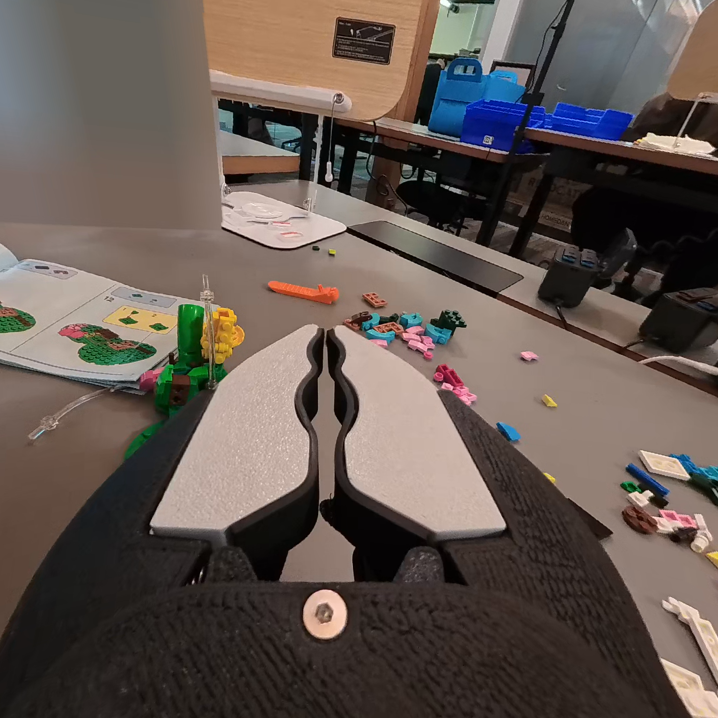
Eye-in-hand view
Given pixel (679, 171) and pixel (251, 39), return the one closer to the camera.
Pixel (251, 39).
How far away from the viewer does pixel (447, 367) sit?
313 mm.
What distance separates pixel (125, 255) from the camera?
383 mm.
